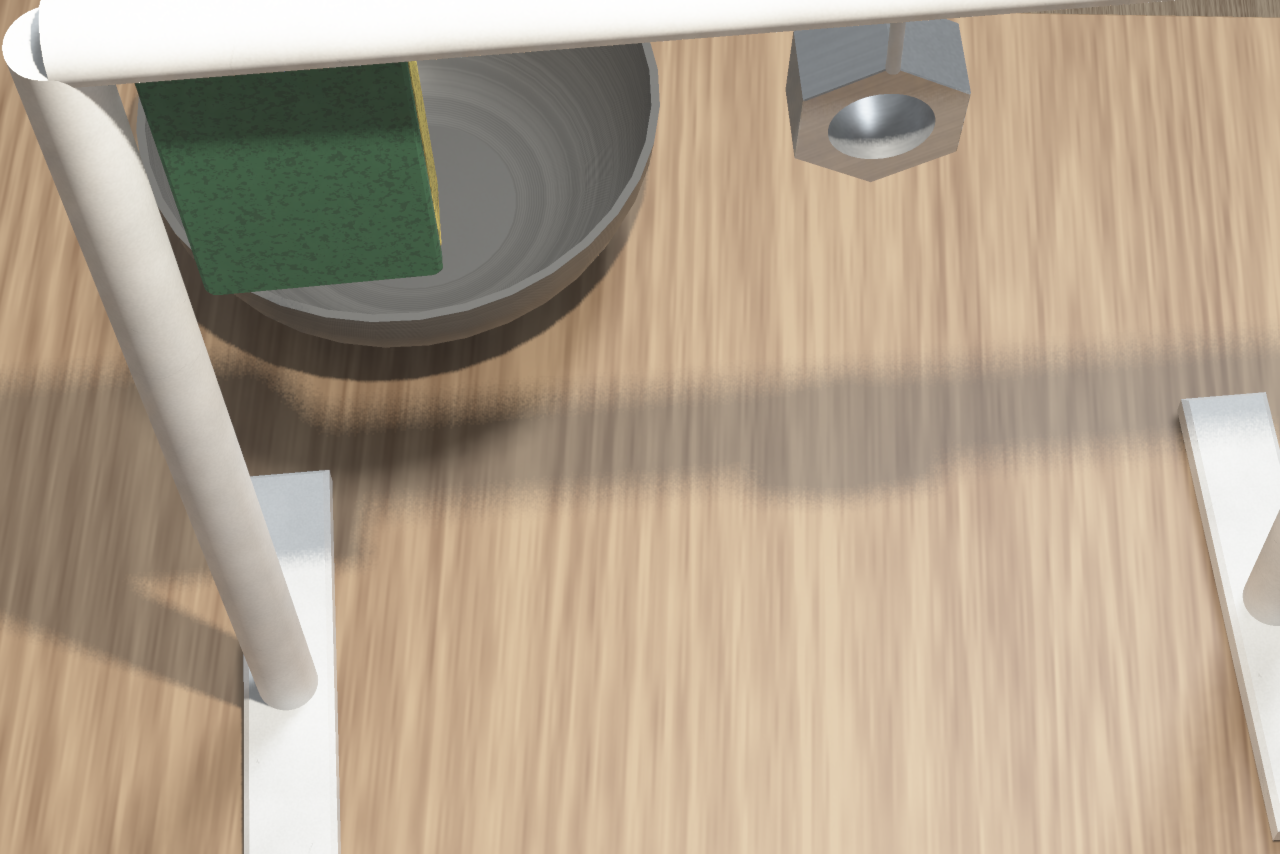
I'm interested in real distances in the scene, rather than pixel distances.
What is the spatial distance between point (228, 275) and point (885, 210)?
1.222 ft

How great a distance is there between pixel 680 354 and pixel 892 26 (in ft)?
1.170

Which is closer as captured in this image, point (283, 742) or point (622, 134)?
point (283, 742)

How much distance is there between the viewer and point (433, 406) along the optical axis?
0.864 m

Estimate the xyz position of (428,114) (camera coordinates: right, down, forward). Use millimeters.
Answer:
(-81, -119, 921)

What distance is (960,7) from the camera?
0.505m

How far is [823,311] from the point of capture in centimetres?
88.0

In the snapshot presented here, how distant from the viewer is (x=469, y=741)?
80.0 cm

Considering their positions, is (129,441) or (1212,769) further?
(129,441)

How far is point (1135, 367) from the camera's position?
86.6 cm

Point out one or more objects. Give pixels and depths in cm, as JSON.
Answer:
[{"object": "sponge", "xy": [300, 175], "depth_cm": 55.2}]

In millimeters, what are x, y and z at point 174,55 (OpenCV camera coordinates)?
(-96, -77, 499)

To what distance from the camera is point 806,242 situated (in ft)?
2.936

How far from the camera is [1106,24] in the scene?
942 millimetres

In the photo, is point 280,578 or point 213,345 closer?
point 280,578

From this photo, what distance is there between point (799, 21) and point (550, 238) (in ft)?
1.272

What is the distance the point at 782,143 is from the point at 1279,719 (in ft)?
0.941

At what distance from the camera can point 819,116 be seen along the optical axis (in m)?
0.551
